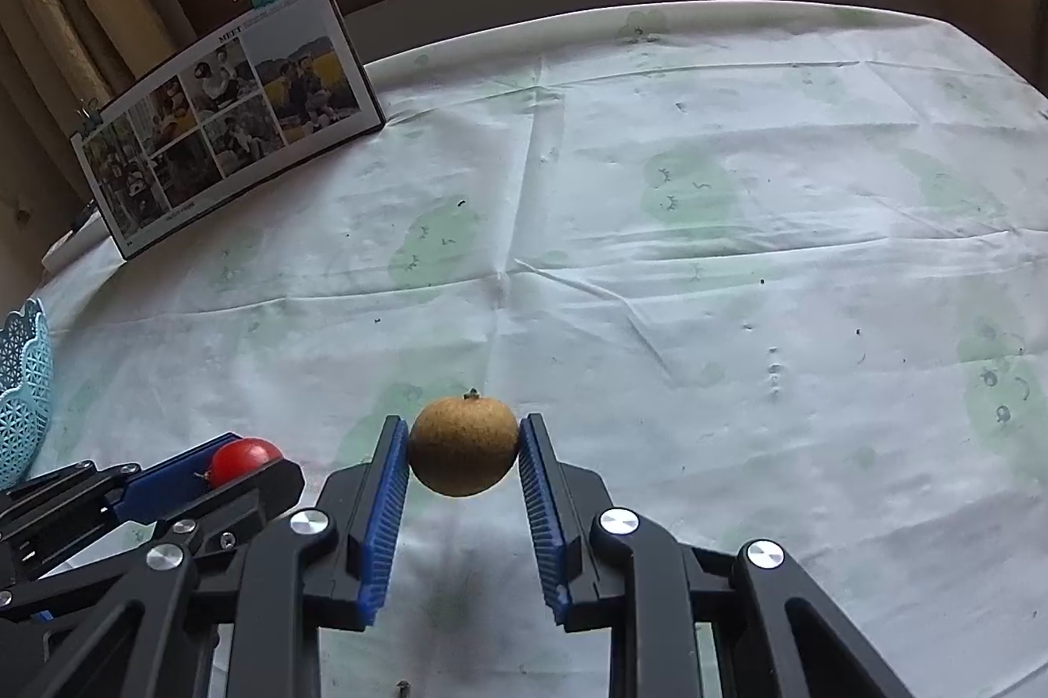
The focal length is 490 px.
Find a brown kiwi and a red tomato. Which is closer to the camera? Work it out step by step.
Brown kiwi: pixel (461, 449), depth ≈ 11.1 cm
Red tomato: pixel (240, 456), depth ≈ 14.7 cm
Depths: 11.1 < 14.7
Closer to the camera: brown kiwi
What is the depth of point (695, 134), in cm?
22.8
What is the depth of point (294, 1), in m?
0.316
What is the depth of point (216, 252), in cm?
31.8
